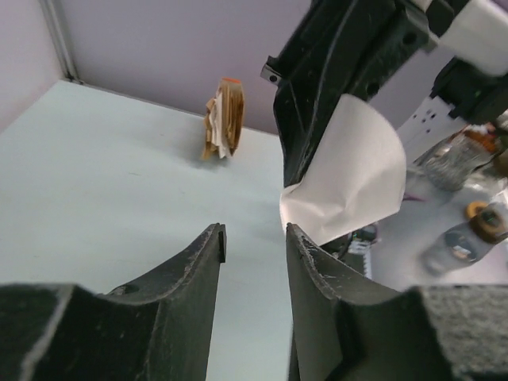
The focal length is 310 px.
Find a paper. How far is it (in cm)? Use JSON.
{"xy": [352, 186], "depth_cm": 18.5}
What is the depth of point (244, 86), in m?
0.825
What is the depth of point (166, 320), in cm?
6.0
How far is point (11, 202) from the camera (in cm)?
58.8
